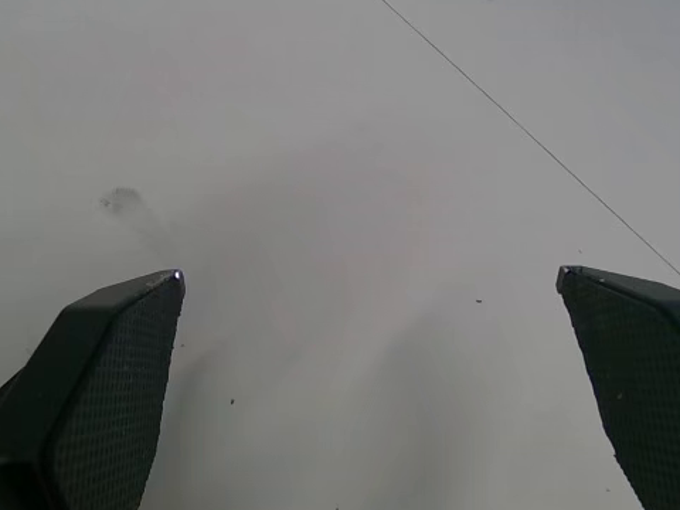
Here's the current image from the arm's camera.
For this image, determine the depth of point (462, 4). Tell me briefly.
Approximately 256 millimeters.
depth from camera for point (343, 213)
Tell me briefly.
157 millimeters, roughly.
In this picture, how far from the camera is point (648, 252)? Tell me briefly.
About 209 millimeters.
